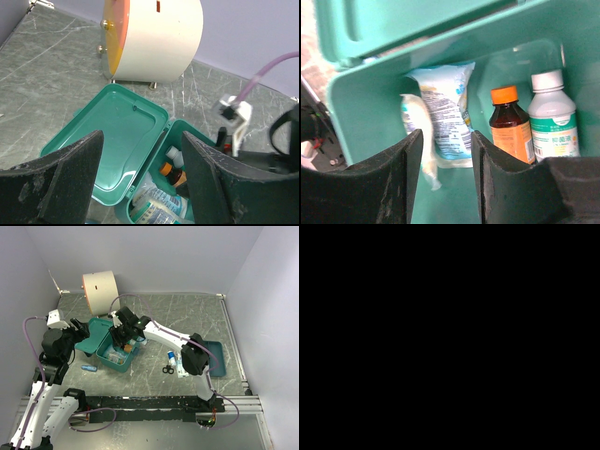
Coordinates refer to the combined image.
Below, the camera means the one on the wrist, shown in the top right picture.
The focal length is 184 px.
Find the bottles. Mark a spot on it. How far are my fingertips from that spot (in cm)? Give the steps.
Where the fingertips would meet: at (450, 131), depth ≈ 14.9 cm
Bottles: at (511, 124), depth ≈ 19.4 cm
Ahead = object depth - fingertip depth = 19.4 - 14.9 = 4.5 cm
Right of the fingertips ≈ 6.4 cm
Down from the fingertips ≈ -0.3 cm
Total distance = sqrt(ahead^2 + right^2 + down^2) = sqrt(4.5^2 + 6.4^2 + (-0.3)^2) = 7.8 cm
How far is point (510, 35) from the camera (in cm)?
16.2
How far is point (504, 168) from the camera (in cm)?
6.7
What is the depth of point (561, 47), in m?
0.195
